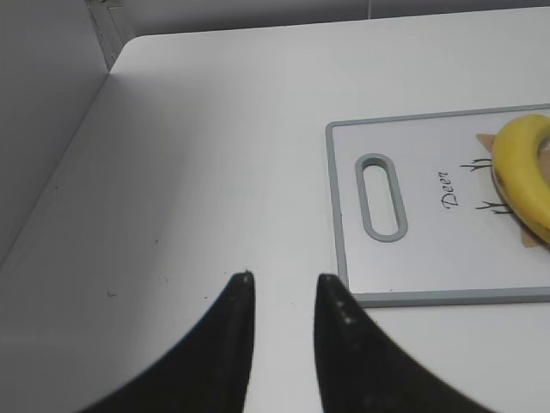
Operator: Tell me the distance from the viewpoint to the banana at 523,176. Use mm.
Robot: 373 millimeters
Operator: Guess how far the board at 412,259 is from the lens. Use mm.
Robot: 367 millimeters
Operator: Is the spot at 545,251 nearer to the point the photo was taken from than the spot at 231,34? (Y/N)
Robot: Y
